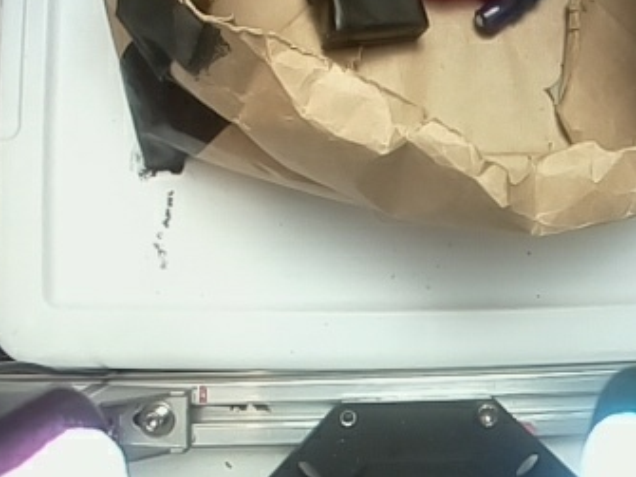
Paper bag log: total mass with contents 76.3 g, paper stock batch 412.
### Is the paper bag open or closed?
It is open, so some of its contents can be seen.

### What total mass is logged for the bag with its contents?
76.3 g

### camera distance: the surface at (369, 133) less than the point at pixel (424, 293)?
Yes.

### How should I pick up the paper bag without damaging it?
Hold it gently and support it from underneath, since the crumpled paper could tear and there are things inside.

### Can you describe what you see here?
A crumpled brown paper bag with a few dark objects inside sits on a white plastic surface with some black marks on it. Below it runs a metal rail, with a black plate fastened by screws. Two glossy, brightly lit fingertips poke in at the bottom corners.

